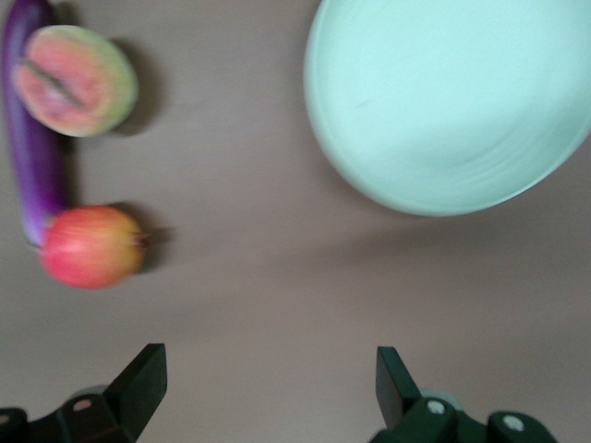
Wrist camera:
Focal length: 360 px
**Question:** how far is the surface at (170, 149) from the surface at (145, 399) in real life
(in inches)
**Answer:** I get 10.1 in.

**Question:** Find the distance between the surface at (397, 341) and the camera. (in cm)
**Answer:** Around 36.7 cm.

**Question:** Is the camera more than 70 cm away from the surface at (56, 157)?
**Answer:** Nope

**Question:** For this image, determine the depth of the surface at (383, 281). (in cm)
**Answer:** It's about 35.2 cm away.

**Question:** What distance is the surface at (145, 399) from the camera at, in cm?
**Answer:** The depth is 12.9 cm.

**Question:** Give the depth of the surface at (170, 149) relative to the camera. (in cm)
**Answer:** Around 33.8 cm.

